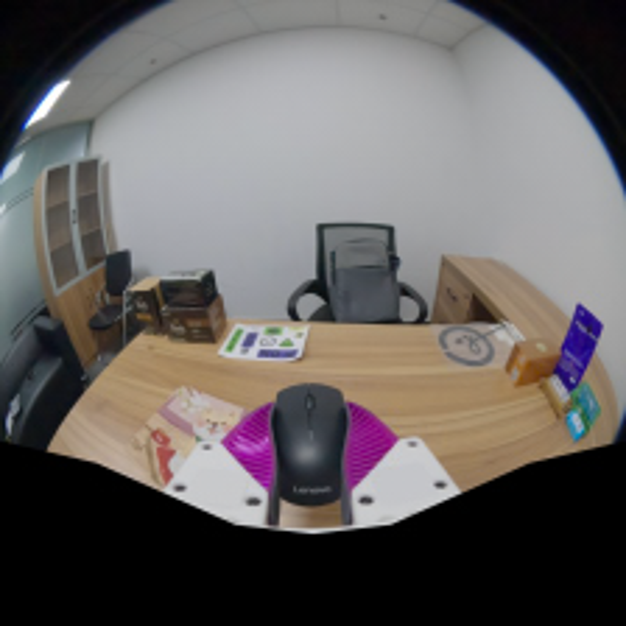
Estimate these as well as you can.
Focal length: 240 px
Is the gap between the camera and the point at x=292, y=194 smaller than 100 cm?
no
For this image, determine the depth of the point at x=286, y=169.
142.2 cm
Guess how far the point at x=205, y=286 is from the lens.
52.3 cm
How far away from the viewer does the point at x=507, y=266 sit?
107.7 cm
